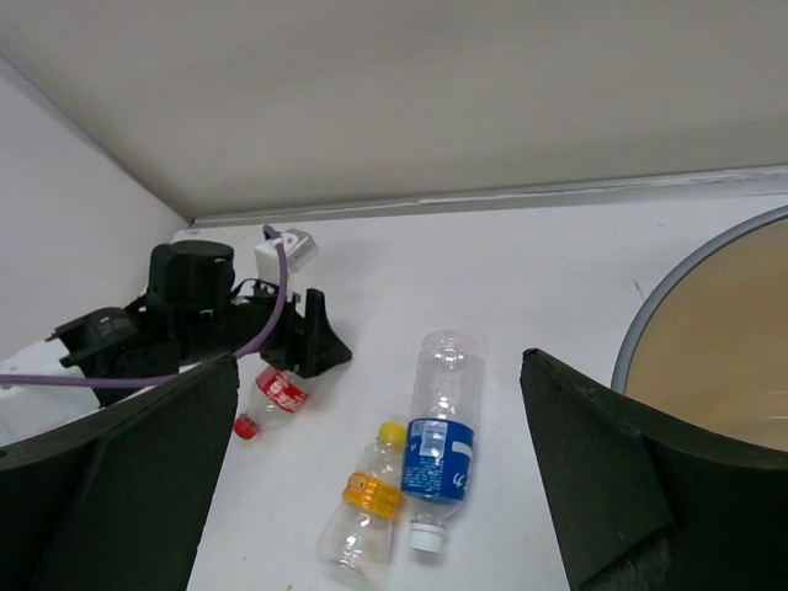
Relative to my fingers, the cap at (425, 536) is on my right.
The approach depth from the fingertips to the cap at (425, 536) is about 0.03 metres.
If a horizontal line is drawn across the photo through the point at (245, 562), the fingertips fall above it.
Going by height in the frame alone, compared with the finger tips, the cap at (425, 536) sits lower.
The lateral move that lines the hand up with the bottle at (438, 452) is 0.04 metres to the right.
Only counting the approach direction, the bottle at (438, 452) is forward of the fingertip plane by 0.10 metres.
